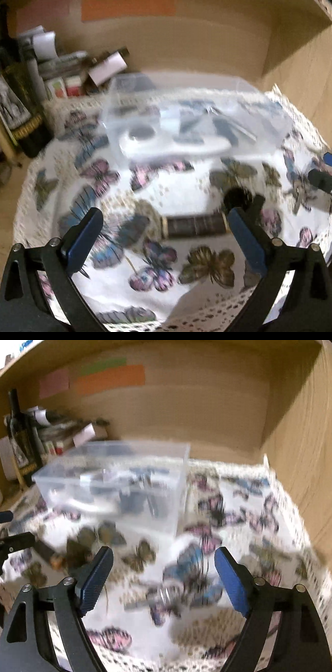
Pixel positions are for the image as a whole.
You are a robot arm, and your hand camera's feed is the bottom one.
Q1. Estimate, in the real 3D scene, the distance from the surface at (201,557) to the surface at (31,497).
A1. 38.7 centimeters.

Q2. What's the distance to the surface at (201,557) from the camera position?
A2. 18.4 centimeters.

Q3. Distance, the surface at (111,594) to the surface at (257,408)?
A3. 47.3 centimeters.

